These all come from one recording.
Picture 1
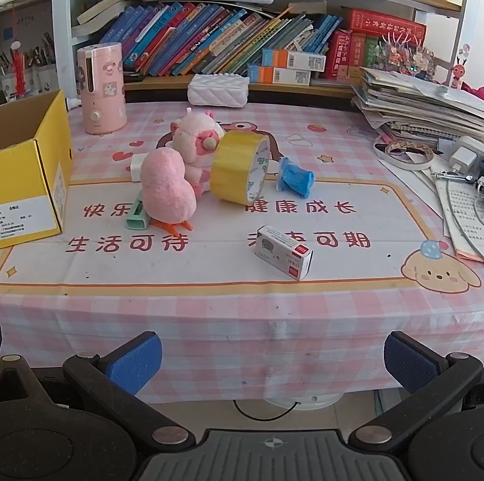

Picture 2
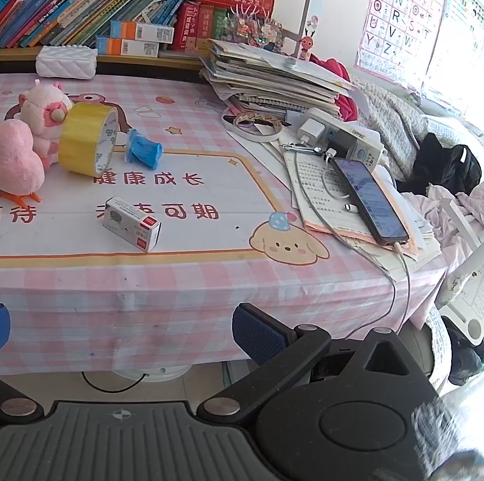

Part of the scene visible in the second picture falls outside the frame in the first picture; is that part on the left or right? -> Right.
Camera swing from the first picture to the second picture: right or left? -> Right.
